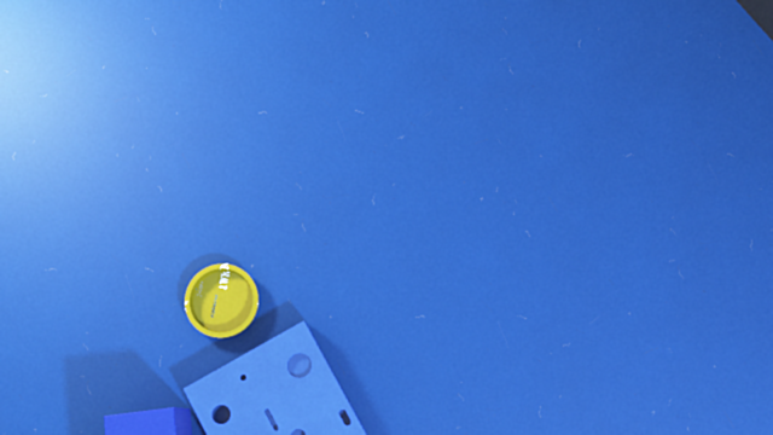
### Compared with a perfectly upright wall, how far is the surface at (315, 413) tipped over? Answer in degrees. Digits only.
90

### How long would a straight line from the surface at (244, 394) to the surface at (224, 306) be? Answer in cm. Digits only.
8

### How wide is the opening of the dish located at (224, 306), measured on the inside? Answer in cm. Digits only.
6

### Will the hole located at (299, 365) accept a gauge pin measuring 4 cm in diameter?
No

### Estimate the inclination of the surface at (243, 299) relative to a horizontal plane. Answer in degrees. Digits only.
0

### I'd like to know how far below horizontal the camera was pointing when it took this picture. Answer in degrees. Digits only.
79

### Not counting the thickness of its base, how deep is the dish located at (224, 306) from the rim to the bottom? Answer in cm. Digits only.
1

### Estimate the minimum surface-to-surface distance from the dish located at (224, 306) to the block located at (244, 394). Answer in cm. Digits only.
2

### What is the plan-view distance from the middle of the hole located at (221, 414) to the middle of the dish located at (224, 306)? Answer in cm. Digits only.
10

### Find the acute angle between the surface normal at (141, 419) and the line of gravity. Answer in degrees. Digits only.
0

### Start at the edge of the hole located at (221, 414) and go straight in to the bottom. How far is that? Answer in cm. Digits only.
2

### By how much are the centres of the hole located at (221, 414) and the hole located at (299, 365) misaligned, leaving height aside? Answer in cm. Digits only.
8

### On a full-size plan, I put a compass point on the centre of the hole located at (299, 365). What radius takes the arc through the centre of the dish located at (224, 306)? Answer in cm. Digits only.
9

